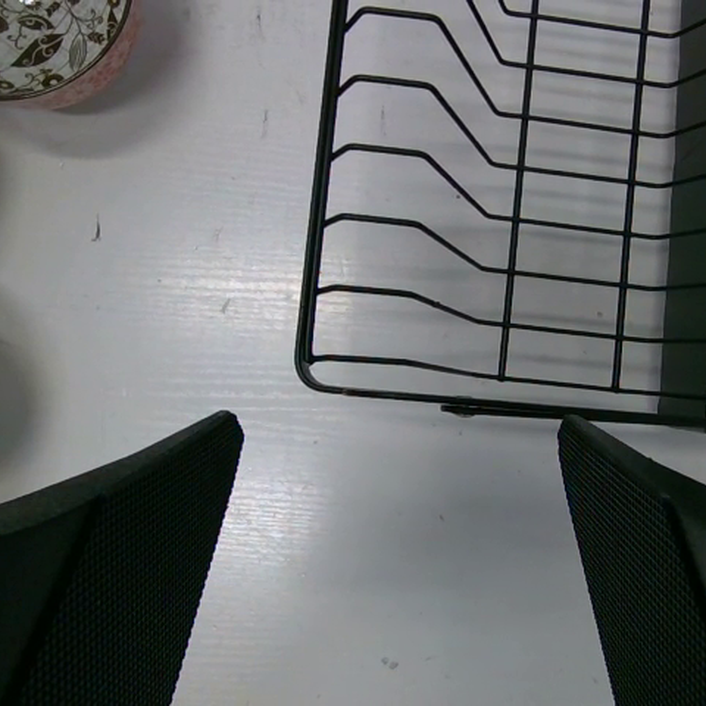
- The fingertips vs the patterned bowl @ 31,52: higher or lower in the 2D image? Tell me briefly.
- The fingertips are lower in the 2D image.
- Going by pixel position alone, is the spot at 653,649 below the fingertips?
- Yes.
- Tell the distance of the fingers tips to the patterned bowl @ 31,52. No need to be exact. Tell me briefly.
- Measured at the fingertips, my distance to the patterned bowl @ 31,52 is 0.30 m.
